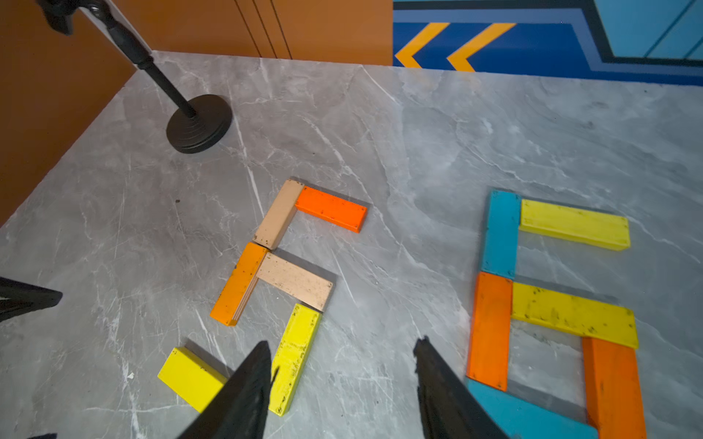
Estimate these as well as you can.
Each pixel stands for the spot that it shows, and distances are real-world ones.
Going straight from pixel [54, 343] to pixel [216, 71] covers 470 mm.
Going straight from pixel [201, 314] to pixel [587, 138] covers 502 mm.
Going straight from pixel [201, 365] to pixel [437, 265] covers 270 mm.
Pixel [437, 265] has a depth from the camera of 267 mm.
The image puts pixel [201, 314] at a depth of 293 mm.
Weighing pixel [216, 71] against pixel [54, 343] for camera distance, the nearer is pixel [54, 343].
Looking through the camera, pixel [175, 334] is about 289 mm away.
